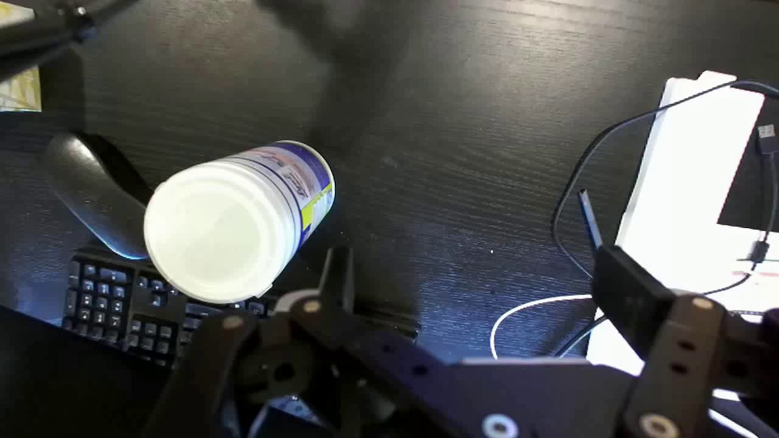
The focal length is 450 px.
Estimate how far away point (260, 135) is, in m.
0.520
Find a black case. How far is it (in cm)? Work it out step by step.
Pixel: (95, 195)
Edges: (78, 219), (132, 168)
Size in pixels = √((132 - 78)² + (219 - 168)²) = 74 px
Real size ≈ 8.1 cm
Depth = focal length · real size / size in pixels = 450 · 8.1 / 74 = 49.3 cm
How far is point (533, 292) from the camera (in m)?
0.558
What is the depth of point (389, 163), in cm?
52.2
